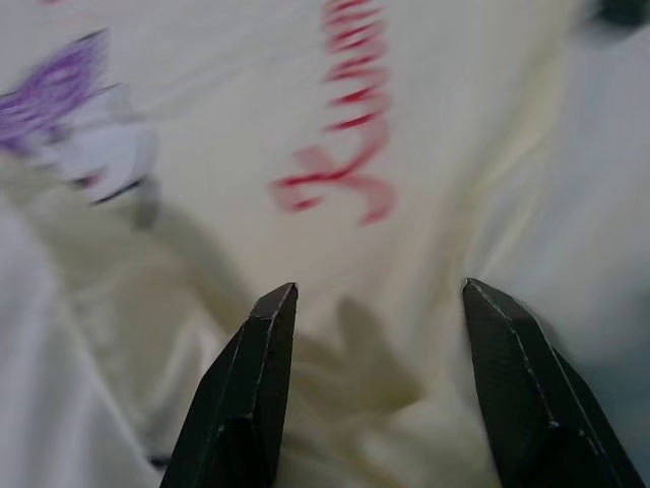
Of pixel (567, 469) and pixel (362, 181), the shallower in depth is pixel (567, 469).
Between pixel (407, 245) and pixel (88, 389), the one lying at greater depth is pixel (407, 245).
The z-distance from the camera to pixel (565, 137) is 11 centimeters.
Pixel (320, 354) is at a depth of 12 centimeters.
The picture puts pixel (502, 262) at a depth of 11 centimeters.
